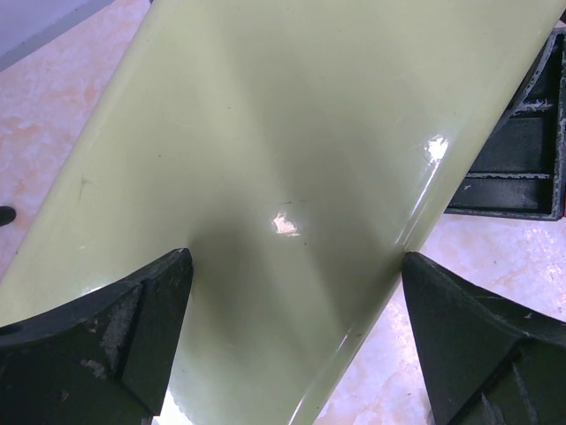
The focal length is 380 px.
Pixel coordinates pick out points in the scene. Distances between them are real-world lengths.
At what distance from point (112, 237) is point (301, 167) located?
0.265 feet

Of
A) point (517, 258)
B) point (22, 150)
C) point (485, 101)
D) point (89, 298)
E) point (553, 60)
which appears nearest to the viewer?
point (89, 298)

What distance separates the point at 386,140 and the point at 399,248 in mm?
41

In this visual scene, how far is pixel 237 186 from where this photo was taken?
14.9 cm

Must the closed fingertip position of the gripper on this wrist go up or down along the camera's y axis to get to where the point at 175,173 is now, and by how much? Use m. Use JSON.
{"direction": "up", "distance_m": 0.035}

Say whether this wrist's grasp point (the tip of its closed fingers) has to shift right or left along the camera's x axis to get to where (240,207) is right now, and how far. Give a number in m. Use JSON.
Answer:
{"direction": "left", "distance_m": 0.021}

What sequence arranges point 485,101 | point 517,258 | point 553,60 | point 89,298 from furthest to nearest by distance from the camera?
point 517,258
point 553,60
point 485,101
point 89,298

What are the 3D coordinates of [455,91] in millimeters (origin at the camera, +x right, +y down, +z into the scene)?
(64, -45, 138)

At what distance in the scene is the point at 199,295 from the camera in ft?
0.499

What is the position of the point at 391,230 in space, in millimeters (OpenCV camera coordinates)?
(41, 7, 143)

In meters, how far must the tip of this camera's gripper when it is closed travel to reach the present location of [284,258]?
0.005

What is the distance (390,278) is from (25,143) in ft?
1.394

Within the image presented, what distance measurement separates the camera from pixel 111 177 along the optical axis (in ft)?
0.508

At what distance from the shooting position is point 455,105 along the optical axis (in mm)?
139

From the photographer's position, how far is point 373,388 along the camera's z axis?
1.039ft

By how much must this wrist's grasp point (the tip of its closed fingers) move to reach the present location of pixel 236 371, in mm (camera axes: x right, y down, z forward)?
(-23, 43, 2)

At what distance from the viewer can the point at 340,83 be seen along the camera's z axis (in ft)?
0.467

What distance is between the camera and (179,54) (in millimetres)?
149

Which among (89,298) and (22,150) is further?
(22,150)

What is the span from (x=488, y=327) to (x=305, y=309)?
0.078 m

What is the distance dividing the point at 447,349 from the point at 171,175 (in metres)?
0.114

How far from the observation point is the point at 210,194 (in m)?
0.150

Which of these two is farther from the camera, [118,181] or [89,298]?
[118,181]

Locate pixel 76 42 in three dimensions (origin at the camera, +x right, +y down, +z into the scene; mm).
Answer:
(-217, -179, 405)

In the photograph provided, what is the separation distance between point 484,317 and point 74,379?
8.5cm

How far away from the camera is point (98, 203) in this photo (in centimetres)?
15.6

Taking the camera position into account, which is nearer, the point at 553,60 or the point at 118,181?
the point at 118,181
